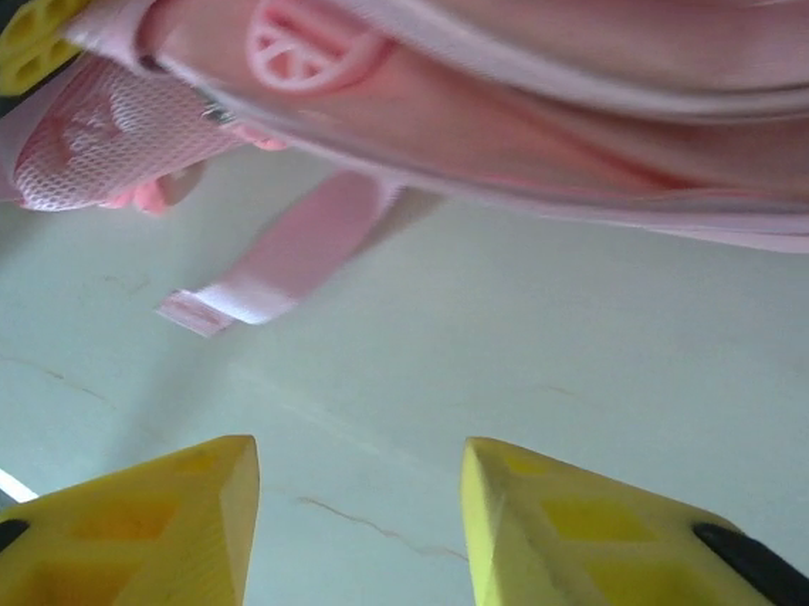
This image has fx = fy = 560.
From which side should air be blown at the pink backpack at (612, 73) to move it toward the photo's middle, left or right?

right

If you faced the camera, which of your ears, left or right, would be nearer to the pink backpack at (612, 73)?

left

